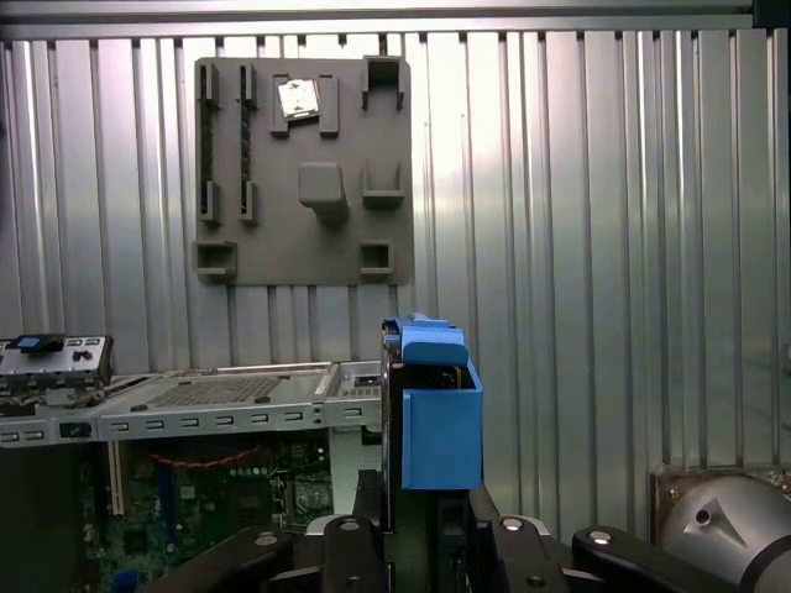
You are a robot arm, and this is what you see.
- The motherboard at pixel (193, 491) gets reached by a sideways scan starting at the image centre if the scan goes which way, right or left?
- left
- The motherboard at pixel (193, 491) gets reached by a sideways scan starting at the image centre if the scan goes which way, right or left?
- left
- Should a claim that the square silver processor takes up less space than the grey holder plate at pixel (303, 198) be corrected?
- no
